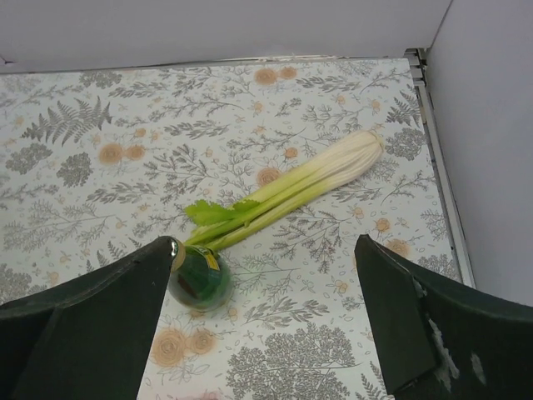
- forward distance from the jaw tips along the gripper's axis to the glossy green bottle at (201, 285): 2.4 inches
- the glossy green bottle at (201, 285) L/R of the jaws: left
